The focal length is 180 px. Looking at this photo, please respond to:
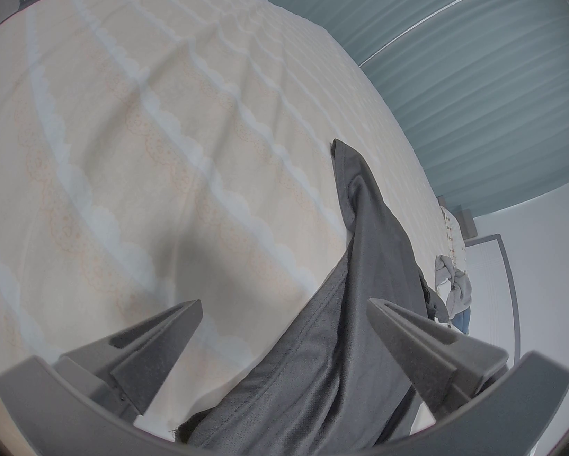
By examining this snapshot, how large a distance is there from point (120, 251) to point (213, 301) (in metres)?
0.06

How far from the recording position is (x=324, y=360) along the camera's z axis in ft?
0.45

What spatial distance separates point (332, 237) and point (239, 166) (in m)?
0.11

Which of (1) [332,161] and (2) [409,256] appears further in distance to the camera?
(2) [409,256]

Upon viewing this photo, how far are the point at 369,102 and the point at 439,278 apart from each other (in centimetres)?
64.0

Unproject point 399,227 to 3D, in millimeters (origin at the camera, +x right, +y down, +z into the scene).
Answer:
(201, 1, 283)

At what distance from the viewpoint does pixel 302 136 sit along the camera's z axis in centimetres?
19.0

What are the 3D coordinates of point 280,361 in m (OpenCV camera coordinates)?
(-0.003, 0.095, 0.112)

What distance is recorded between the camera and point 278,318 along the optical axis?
12.6 cm

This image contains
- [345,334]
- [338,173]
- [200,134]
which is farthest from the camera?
[338,173]

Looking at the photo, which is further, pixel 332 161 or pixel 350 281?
pixel 332 161

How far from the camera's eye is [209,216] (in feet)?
0.36

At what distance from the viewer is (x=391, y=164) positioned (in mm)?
411

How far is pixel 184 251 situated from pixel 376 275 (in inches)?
7.96

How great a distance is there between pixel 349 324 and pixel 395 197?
0.30 metres

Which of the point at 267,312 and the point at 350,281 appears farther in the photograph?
the point at 350,281

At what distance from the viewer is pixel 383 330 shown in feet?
0.25

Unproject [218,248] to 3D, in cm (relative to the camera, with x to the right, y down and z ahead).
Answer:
(-4.2, 1.3, 11.1)

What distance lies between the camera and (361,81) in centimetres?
58.6

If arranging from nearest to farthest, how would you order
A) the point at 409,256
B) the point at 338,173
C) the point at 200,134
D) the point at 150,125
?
the point at 150,125 < the point at 200,134 < the point at 338,173 < the point at 409,256

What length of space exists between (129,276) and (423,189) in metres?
0.96

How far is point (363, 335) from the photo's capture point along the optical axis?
155 millimetres

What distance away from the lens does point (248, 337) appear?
0.11 m
